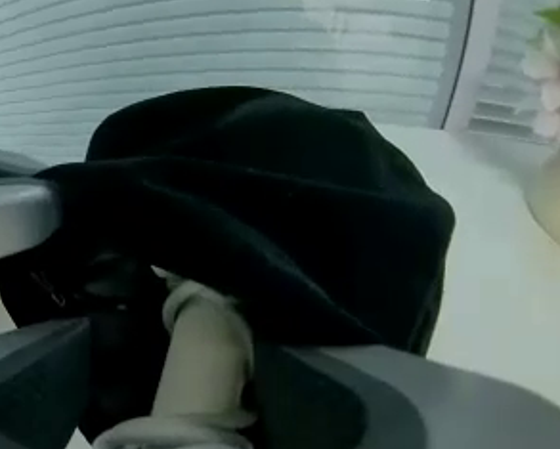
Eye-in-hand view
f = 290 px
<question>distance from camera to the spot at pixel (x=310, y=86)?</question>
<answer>The camera depth at the spot at pixel (x=310, y=86) is 33.7 centimeters.</answer>
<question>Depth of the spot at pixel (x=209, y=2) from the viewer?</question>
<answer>The estimated depth of the spot at pixel (x=209, y=2) from the camera is 25.9 centimeters.</answer>
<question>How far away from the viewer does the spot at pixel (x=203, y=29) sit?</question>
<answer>The estimated depth of the spot at pixel (x=203, y=29) from the camera is 28.0 centimeters.</answer>
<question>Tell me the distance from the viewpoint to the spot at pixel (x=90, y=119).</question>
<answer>Seen from the camera, the spot at pixel (x=90, y=119) lies at a depth of 34.6 centimeters.</answer>
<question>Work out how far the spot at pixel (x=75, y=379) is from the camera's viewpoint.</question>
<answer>The range from the camera to the spot at pixel (x=75, y=379) is 7.0 centimeters.</answer>
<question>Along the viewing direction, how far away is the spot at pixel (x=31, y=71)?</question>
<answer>From the lens, the spot at pixel (x=31, y=71) is about 27.8 centimeters away.</answer>
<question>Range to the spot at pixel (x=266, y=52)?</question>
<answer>The distance between the lens and the spot at pixel (x=266, y=52) is 30.5 centimeters.</answer>
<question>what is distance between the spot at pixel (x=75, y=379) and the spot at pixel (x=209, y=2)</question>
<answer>From the spot at pixel (x=75, y=379) to the spot at pixel (x=209, y=2) it is 35.2 centimeters.</answer>
